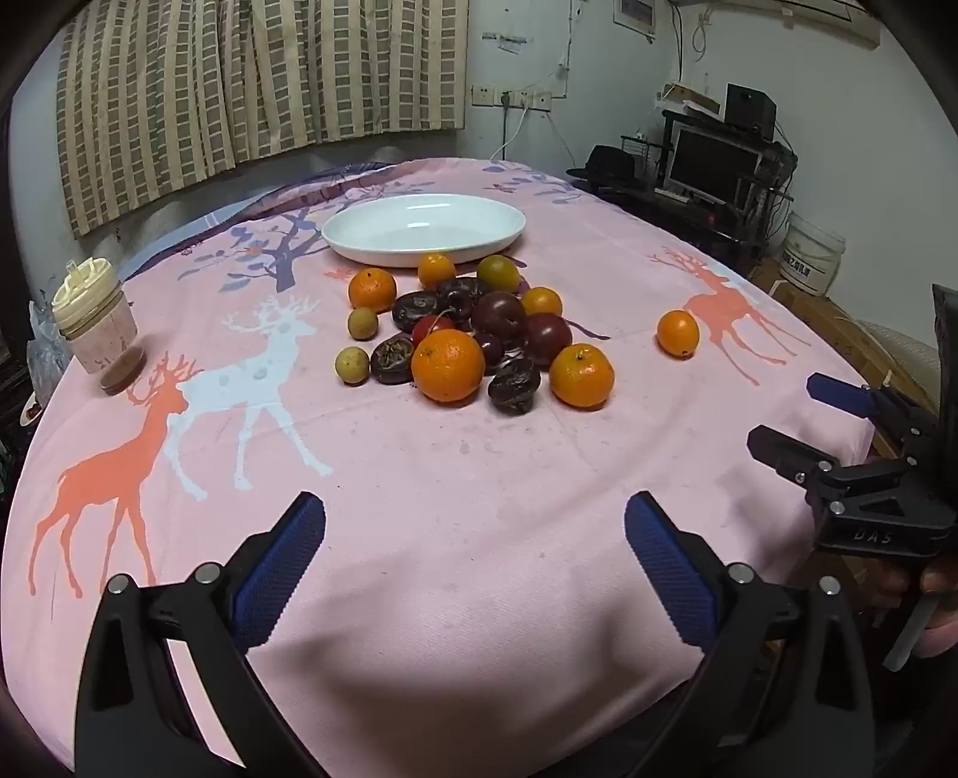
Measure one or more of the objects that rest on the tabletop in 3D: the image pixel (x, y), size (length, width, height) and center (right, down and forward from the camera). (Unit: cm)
1. dark dried date: [512, 389], [3.0, 2.4, 2.4], [2.2, 0.0, 22.6] cm

